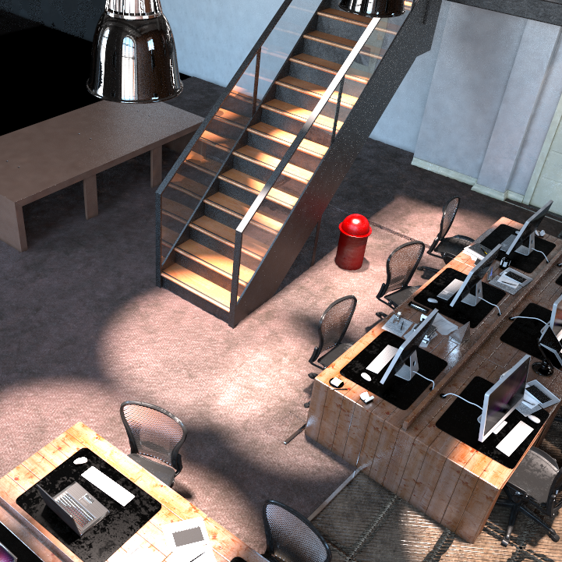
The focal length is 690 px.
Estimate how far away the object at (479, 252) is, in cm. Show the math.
Edges: (462, 251), (492, 251)
True size ≈ 34.7 cm
Size in pixels = 492 − 462 = 30 px
Depth = focal length × true size ÷ size in pixels = 690 × 34.7 ÷ 30 = 798.1 cm
